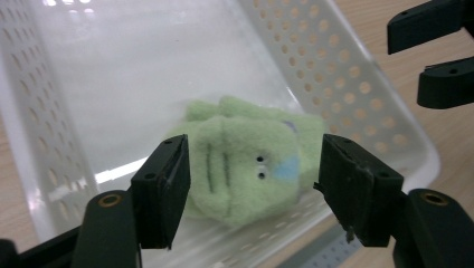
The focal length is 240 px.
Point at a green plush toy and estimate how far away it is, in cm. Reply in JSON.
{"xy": [246, 168], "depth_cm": 15.3}
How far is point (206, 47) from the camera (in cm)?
23.7
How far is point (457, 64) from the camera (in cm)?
11.9
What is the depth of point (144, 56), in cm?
21.3
